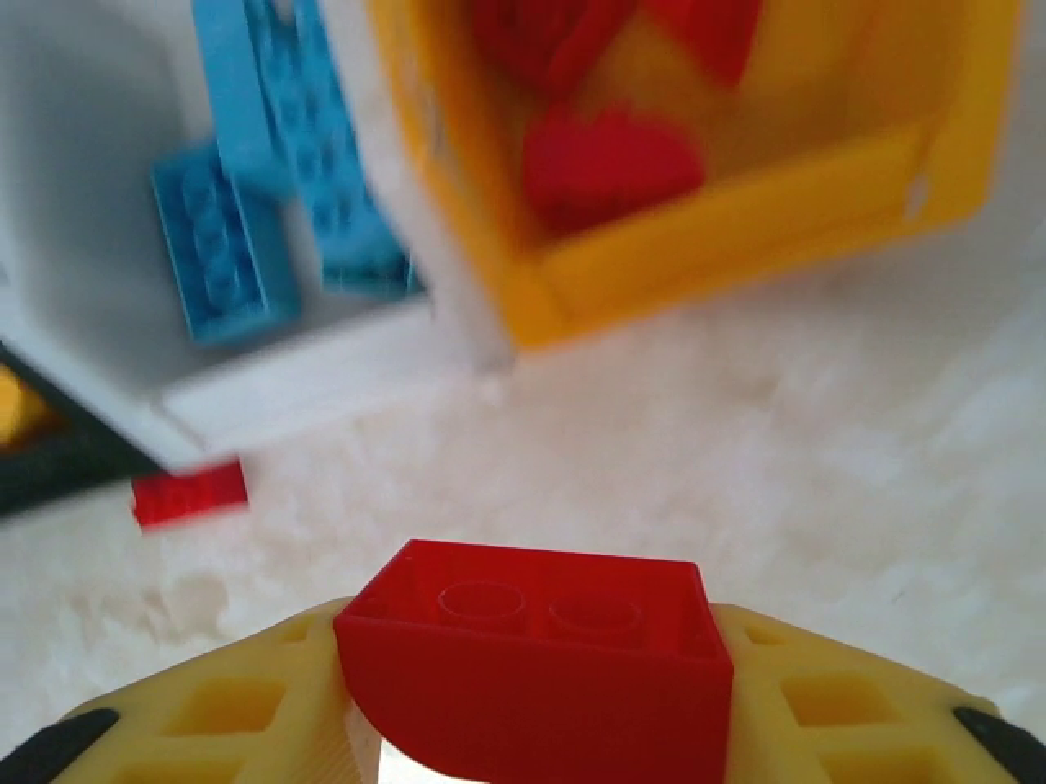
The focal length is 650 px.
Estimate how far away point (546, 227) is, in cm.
18.3
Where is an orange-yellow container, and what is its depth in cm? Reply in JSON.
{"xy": [885, 151], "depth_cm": 14.4}
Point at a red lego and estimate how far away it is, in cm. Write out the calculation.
Pixel: (507, 665)
Opposite edges: (340, 652), (730, 684)
Span in pixels = sqrt((730 - 340)^2 + (684 - 652)^2) = 391 px
True span ≈ 4.4 cm
Depth = focal length * true span / span in pixels = 650 * 4.4 / 391 = 7.3 cm
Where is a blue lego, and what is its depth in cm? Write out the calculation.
Pixel: (237, 286)
Opposite edges: (202, 146), (250, 337)
Span in pixels = sqrt((250 - 202)^2 + (337 - 146)^2) = 197 px
True span ≈ 6.6 cm
Depth = focal length * true span / span in pixels = 650 * 6.6 / 197 = 21.8 cm
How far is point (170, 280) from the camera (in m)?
0.213
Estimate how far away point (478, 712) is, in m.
0.077
